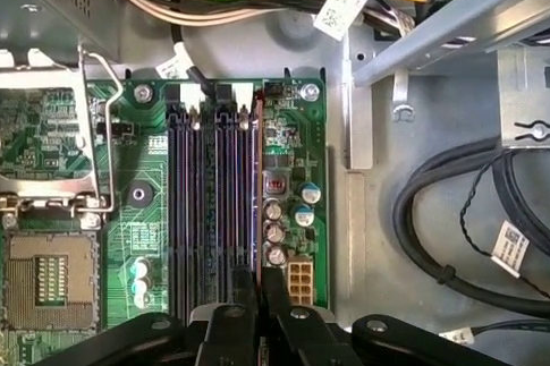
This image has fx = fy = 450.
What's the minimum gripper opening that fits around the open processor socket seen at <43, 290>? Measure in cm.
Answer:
approx. 4.0 centimeters
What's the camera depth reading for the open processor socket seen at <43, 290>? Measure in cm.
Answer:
approx. 19.1 centimeters
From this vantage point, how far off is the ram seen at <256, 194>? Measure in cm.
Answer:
approx. 18.5 centimeters
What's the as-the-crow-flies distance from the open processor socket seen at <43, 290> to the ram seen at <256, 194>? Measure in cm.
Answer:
approx. 10.0 centimeters
